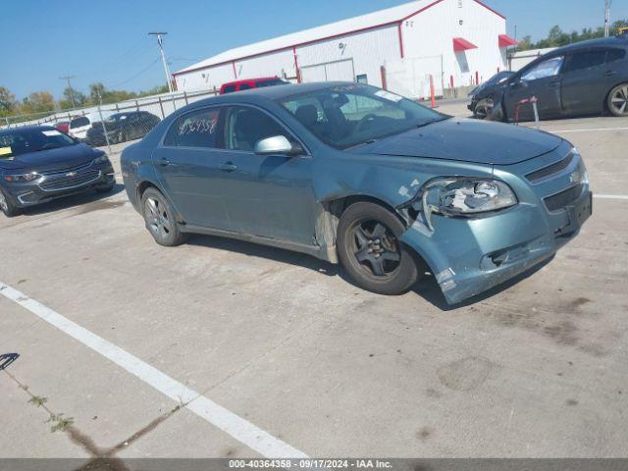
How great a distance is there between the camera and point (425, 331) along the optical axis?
366 centimetres

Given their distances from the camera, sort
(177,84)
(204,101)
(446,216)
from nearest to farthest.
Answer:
(446,216)
(204,101)
(177,84)

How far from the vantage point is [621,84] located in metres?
10.5

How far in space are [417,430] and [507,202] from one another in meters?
1.58

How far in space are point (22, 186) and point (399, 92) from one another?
2591 centimetres

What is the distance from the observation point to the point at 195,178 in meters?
5.48

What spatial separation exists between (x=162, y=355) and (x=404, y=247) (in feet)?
6.13

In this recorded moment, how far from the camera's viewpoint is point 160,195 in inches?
246

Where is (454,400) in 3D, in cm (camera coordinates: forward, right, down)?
(292, 75, 88)

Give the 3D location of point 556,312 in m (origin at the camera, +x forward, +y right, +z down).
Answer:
(3.66, 1.61, 0.51)

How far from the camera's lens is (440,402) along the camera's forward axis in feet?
9.59

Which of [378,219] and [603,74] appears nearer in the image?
[378,219]

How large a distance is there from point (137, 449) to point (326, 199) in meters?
2.18

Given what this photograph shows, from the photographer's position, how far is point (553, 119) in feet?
38.7

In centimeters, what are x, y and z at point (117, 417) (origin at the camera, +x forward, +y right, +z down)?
(322, -115, 106)

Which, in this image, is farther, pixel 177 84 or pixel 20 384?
pixel 177 84

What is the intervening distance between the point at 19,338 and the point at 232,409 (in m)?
2.43

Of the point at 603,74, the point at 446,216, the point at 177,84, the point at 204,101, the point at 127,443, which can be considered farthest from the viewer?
the point at 177,84

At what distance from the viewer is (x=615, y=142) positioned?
8.54 m

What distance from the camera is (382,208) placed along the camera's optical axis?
12.7ft

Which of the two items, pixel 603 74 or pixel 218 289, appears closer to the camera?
pixel 218 289

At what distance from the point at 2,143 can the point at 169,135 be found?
620 centimetres

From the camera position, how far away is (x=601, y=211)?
5539 millimetres
